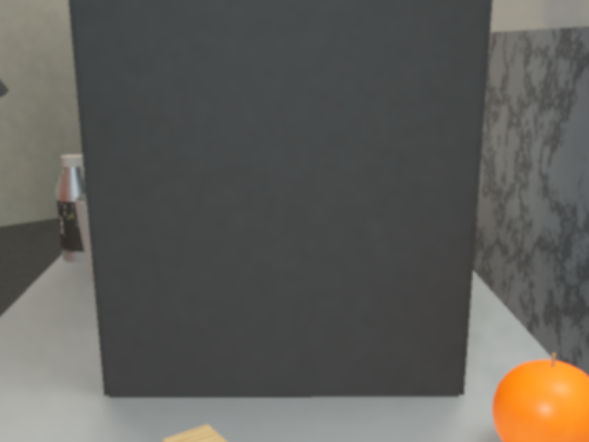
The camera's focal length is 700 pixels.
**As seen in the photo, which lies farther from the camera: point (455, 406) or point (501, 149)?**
Point (501, 149).

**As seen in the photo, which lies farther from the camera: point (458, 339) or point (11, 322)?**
Point (11, 322).

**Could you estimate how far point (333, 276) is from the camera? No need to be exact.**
Around 58 centimeters.

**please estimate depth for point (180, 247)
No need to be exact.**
Around 57 centimeters.

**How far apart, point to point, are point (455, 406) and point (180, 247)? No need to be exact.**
Around 27 centimeters.

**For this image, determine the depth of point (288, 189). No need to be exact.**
Around 56 centimeters.

